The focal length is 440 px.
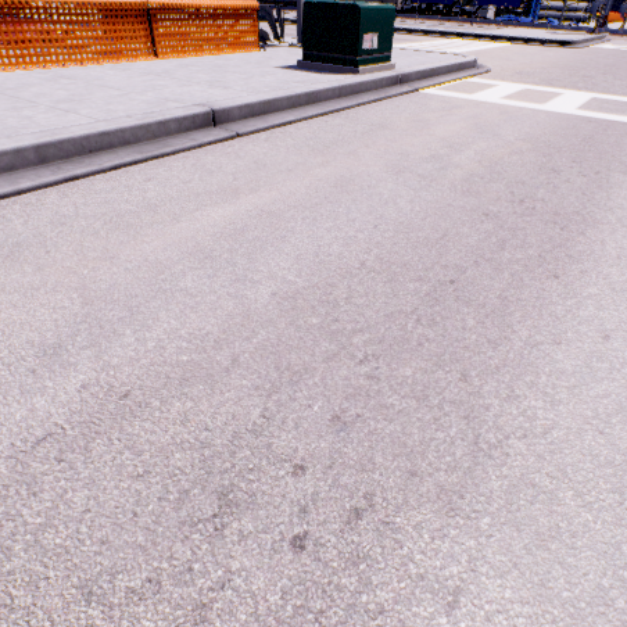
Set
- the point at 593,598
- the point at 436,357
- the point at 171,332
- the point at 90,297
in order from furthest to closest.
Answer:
the point at 90,297, the point at 171,332, the point at 436,357, the point at 593,598

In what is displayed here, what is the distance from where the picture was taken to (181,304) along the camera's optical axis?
8.55ft

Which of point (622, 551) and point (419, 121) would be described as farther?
point (419, 121)

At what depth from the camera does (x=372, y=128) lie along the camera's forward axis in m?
6.30

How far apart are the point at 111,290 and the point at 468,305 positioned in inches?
84.0

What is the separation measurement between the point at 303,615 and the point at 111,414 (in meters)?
1.14

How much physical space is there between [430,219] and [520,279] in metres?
1.05

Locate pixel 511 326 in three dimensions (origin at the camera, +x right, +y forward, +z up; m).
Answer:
(1.12, 2.45, -0.08)

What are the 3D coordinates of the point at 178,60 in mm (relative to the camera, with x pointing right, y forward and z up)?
(-2788, 9649, 5254)

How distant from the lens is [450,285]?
111 inches

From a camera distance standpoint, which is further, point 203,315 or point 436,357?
point 203,315

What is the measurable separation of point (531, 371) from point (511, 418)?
1.24 feet

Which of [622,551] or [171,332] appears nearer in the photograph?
[622,551]

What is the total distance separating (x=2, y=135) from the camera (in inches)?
177

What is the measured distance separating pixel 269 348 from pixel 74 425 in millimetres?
911

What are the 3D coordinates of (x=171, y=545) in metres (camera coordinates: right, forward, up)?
(-0.46, 1.44, -0.76)

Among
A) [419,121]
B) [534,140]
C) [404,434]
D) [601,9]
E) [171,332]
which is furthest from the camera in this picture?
[601,9]

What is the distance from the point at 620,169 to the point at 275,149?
13.0ft

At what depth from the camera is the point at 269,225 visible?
3535 mm

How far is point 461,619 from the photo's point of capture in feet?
4.10

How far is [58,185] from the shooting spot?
13.7 feet

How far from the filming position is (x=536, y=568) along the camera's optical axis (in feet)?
4.48

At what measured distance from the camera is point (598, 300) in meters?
2.69
